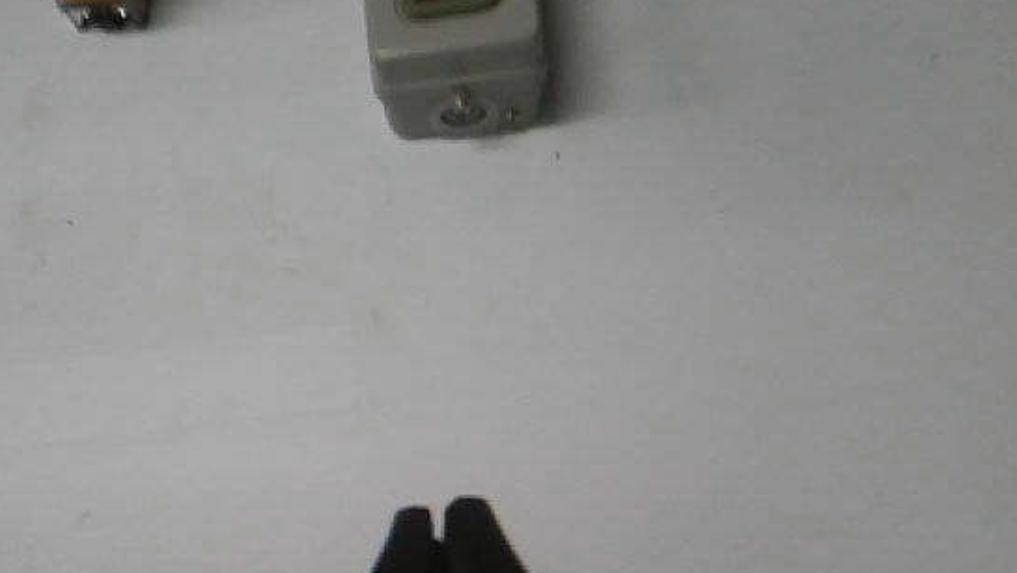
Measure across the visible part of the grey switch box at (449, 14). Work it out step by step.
Physical size ≈ 5.7 cm
Opposite edges: (366, 19), (537, 10)
Size in the image = √((537 − 366)² + (19 − 10)²) = 171 px
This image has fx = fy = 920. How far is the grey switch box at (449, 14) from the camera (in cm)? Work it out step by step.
Distance from the camera = focal length × physical size / size in the image = 920 × 5.7 / 171 = 30.7 cm
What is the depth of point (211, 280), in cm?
33.3
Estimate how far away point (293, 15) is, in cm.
37.2
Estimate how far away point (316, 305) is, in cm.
32.6
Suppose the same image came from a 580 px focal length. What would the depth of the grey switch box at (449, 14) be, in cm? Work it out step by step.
Distance from the camera = focal length × physical size / size in the image = 580 × 5.7 / 171 = 19.3 cm
